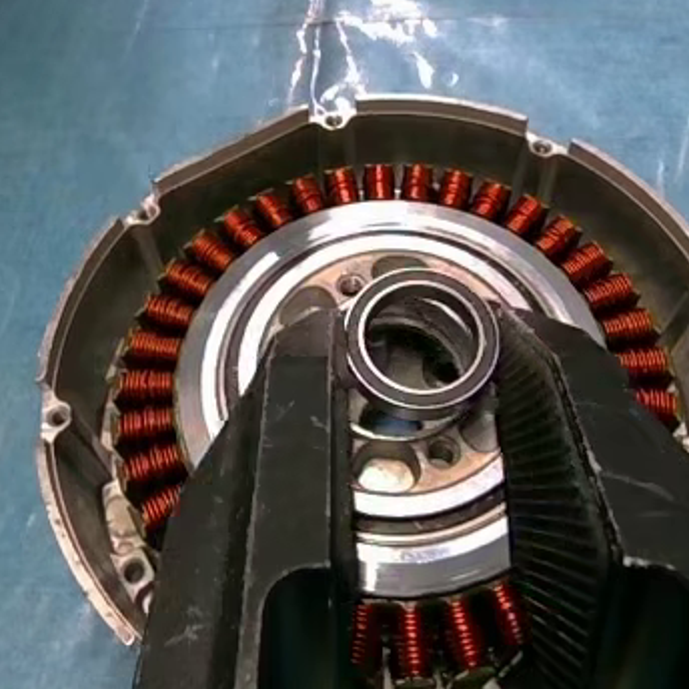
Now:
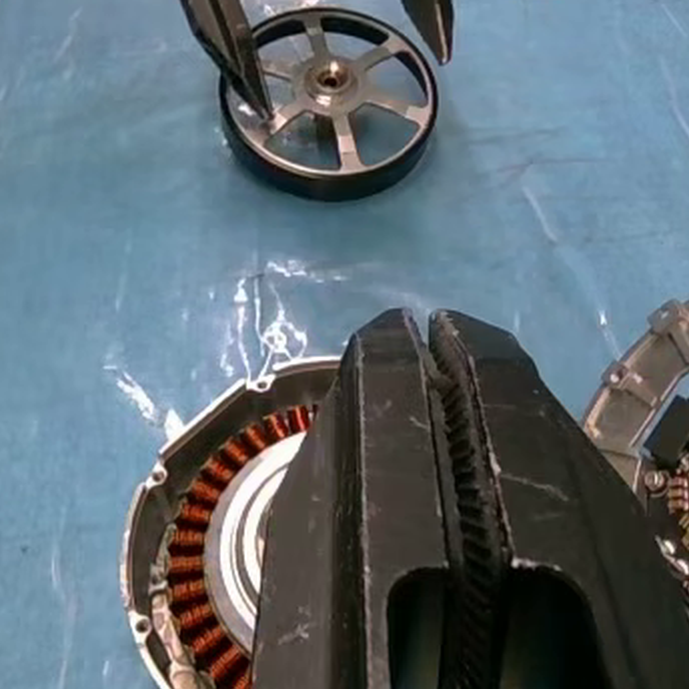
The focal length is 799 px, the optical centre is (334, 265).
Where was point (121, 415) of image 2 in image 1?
[108, 179]
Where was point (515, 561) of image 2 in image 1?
on the gripper
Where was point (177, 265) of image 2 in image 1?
[215, 1]
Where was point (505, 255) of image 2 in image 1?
[682, 27]
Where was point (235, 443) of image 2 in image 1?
[243, 215]
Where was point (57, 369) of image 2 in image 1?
[34, 116]
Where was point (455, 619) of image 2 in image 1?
on the gripper
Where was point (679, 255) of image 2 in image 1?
out of view
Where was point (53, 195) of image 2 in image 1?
out of view
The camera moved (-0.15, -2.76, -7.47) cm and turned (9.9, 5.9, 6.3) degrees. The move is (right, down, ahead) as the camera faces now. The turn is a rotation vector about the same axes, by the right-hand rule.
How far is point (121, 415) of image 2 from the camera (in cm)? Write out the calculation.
Same point in image 1: (108, 179)
Lens distortion: small
Corrected for the turn = (108, 179) rotated by (-9.9, -5.9, -6.3) degrees = (16, 348)
Parallax in x = 16 − 121 = -105 px
Pixels from centre = 16 − 334 = -318 px
Depth = (focal length × move right − pixels from centre × move ahead) ÷ parallax = (799 × (-0.15) − (-318) × (-7.47)) ÷ (-105) = (-119.85 − 2375.46) ÷ (-105) = -2495.31 ÷ (-105) = 23.8 cm
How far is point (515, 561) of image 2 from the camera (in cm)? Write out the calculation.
Same point in image 1: it moves with the camera, so can't triangulate
Estimated depth ≈ 6.0 cm
